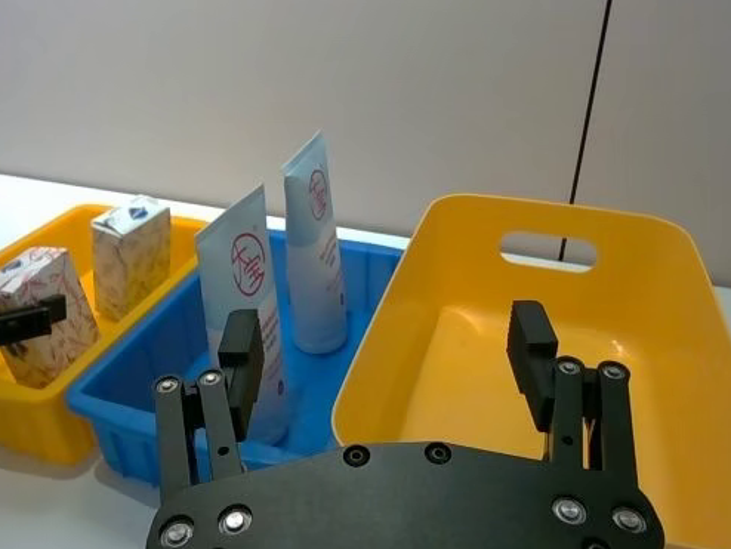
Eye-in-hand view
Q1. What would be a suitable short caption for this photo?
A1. Robot gripper facing colourful plastic bins

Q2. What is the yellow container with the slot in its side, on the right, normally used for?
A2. It is normally used for storing and carrying things.

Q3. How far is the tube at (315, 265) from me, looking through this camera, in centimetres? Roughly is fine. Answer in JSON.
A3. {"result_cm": 41}

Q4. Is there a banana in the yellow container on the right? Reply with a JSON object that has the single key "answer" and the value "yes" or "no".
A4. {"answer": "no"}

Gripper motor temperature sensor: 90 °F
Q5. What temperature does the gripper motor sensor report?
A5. 90 °F

